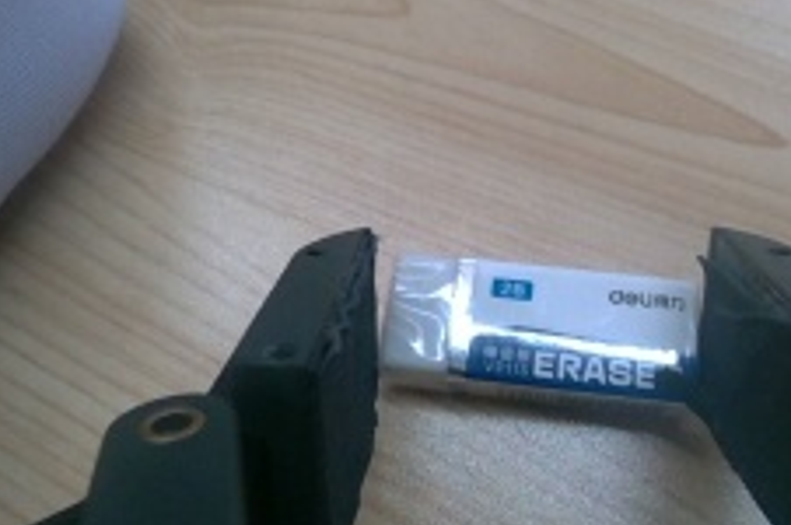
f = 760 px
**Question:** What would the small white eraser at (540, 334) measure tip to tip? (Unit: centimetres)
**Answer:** close to 3.7 centimetres

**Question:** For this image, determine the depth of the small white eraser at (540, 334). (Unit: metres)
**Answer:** Approximately 0.091 metres.

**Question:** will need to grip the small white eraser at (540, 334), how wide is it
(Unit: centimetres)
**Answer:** Around 1.5 centimetres, I'd say.

